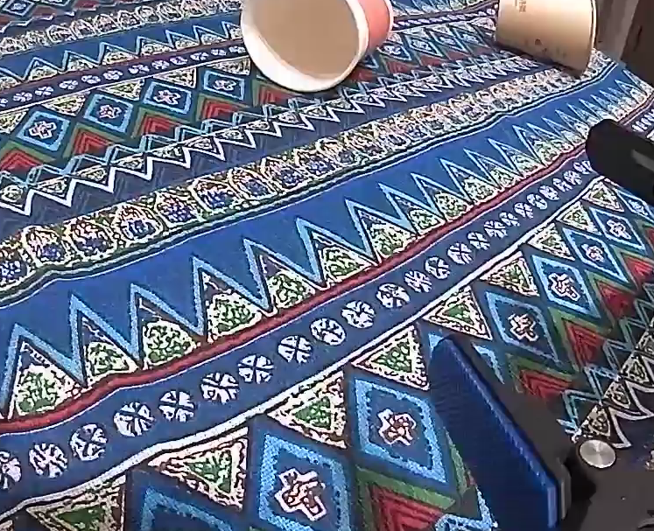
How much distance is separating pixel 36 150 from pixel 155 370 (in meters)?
0.137

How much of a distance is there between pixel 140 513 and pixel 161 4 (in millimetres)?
368

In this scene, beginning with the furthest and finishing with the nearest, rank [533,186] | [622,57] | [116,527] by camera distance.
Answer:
[622,57] > [533,186] > [116,527]

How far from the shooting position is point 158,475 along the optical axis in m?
0.136

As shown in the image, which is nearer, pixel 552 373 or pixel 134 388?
pixel 134 388

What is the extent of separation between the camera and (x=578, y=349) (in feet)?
0.656

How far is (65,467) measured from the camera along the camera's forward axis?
0.426 ft

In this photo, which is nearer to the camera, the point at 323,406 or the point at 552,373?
the point at 323,406

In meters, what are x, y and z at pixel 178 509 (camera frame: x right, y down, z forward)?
(-0.036, 0.067, 0.131)

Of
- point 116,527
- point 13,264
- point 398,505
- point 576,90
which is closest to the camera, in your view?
point 116,527

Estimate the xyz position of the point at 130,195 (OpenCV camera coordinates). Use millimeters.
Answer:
(-82, -29, 214)

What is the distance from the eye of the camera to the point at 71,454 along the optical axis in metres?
0.133

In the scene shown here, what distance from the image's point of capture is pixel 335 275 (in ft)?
0.674

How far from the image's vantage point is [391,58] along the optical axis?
36.9cm

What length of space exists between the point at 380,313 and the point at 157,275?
0.082 metres

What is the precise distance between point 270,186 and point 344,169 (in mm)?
40

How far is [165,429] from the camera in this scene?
0.481 ft

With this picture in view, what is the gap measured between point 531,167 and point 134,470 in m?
0.256

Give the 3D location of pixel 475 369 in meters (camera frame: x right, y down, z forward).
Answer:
(0.030, 0.021, 0.105)

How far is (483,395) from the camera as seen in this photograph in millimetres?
99

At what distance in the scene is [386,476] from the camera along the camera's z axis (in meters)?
0.151
